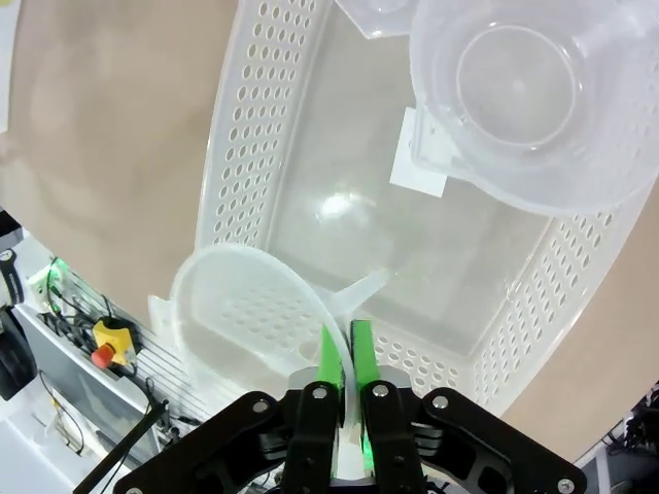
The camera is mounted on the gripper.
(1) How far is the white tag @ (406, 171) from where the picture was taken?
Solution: Somewhere near 238 mm.
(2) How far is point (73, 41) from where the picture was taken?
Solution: Somewhere near 293 mm.
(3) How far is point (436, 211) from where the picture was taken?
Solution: Somewhere near 241 mm.
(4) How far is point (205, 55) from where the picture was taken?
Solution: Somewhere near 254 mm.
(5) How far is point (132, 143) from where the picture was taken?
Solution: Somewhere near 313 mm.
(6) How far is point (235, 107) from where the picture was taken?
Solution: Somewhere near 188 mm.
